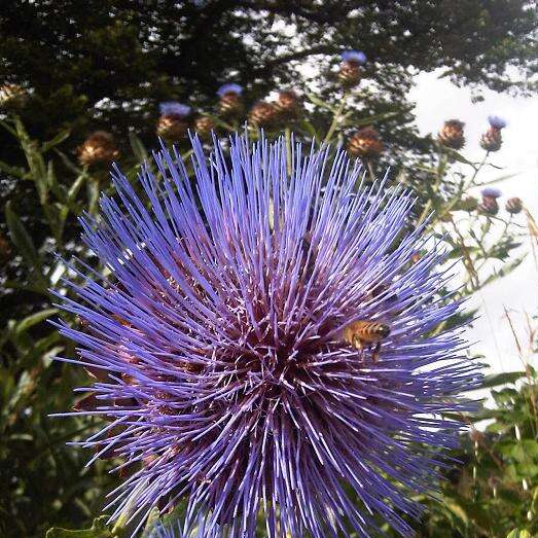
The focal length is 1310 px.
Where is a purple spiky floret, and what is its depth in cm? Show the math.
Position in the image: (270, 347)
Endpoints: (146, 168), (402, 532)
Span in pixels = √((402 − 146)² + (532 − 168)²) = 445 px
Real span ≈ 13.4 cm
Distance = focal length × real span / span in pixels = 1310 × 13.4 / 445 = 39.4 cm
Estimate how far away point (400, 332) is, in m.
0.400
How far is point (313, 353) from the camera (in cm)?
39.3
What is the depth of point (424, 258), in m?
0.408
